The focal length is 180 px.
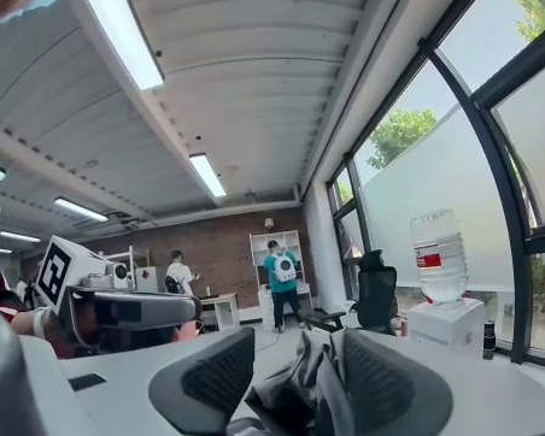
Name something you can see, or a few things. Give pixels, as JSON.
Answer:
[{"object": "grey cloth", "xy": [316, 394]}]

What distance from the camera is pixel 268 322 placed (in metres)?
3.350

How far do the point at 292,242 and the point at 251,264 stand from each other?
111.7cm

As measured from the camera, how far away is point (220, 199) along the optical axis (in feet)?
14.098

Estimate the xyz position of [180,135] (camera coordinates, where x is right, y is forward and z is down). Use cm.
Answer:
(-124.5, 228.0, -111.8)

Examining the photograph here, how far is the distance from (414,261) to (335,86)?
208.4cm

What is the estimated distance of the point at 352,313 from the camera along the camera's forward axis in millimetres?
2619

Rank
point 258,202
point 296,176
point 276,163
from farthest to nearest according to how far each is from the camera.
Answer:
point 258,202 > point 296,176 > point 276,163

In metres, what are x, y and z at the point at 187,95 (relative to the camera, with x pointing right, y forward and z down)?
(-0.925, 1.727, -1.314)

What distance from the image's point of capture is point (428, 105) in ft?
3.547

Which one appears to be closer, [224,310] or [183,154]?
[183,154]

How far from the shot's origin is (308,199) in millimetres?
4090

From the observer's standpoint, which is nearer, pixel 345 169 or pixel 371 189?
pixel 371 189

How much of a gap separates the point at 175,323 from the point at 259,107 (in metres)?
2.391

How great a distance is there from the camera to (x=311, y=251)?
4.300 meters

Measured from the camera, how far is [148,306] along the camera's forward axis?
14.0 centimetres

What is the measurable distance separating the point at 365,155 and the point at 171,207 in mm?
4484

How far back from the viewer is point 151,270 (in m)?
3.659
